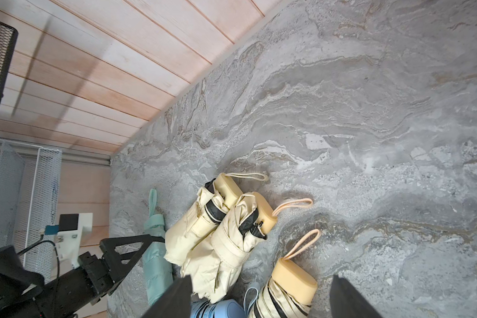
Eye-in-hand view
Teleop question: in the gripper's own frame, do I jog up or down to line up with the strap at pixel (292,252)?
down
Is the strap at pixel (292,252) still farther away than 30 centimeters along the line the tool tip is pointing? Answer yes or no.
no
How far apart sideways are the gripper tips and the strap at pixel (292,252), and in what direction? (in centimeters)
3.8 centimeters to the right
